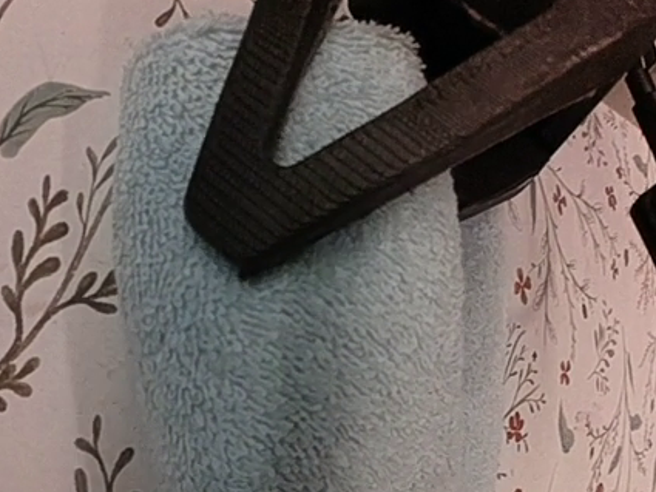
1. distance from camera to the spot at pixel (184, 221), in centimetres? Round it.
8
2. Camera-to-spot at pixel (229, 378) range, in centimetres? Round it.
8
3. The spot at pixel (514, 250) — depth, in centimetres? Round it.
21
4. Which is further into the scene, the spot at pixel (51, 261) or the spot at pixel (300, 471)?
spot at pixel (51, 261)
